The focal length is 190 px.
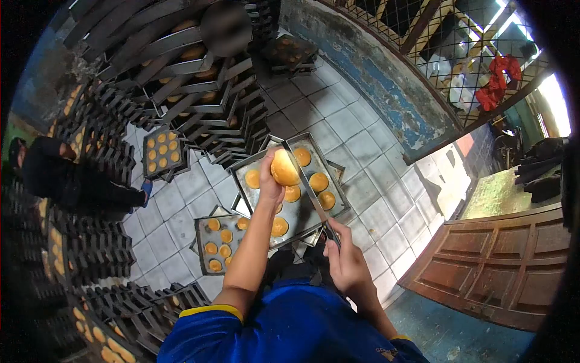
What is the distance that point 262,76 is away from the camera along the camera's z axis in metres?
1.73

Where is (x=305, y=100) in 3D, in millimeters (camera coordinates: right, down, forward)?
(155, -828, 1721)

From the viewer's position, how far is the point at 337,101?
1698 millimetres

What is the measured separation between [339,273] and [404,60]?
1.49m

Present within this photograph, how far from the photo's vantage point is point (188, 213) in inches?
56.32

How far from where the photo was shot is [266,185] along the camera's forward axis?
41.8 cm

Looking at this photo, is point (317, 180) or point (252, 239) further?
point (317, 180)

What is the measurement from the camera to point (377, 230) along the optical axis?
1450mm

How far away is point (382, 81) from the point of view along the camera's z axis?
1302mm

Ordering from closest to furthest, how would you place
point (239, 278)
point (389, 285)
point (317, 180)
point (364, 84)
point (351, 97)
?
point (239, 278) → point (317, 180) → point (389, 285) → point (364, 84) → point (351, 97)

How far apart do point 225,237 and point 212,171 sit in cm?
58.1

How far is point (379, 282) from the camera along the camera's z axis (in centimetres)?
140.0

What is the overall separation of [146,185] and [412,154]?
8.174ft

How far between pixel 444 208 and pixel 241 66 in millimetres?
2173

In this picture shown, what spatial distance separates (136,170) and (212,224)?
1090 mm

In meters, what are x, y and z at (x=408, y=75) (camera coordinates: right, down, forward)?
(0.892, -0.815, 1.026)

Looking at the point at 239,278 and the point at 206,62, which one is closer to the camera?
the point at 239,278

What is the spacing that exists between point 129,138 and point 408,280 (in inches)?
124.18

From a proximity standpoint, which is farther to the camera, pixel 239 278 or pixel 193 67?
pixel 193 67

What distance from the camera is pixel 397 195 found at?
149.0 centimetres

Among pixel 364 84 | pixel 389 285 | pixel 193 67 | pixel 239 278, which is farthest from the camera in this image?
pixel 364 84

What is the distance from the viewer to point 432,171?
1596mm

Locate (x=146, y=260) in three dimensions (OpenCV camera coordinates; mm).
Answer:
(-1344, 715, 1272)
